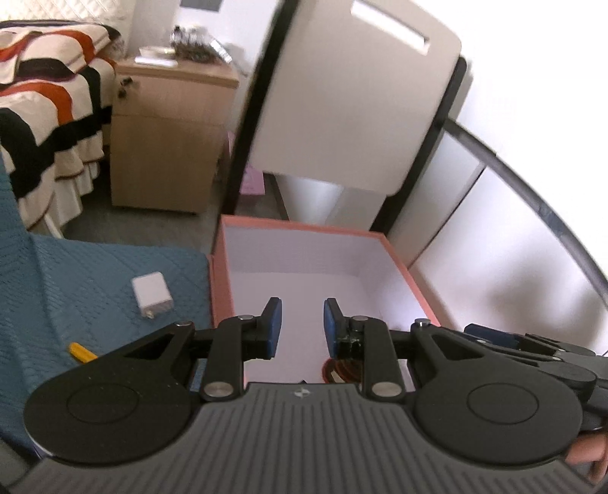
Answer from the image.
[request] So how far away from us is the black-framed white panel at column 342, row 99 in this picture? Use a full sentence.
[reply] From where the picture was taken, the black-framed white panel at column 342, row 99 is about 14.9 inches away.
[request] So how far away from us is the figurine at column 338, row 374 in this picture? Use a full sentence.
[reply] From where the picture was taken, the figurine at column 338, row 374 is about 14.9 inches away.
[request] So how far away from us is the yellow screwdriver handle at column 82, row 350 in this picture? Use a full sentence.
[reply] From where the picture was taken, the yellow screwdriver handle at column 82, row 350 is about 10.5 inches away.
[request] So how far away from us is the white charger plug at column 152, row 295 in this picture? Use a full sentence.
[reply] From where the picture was taken, the white charger plug at column 152, row 295 is about 14.1 inches away.
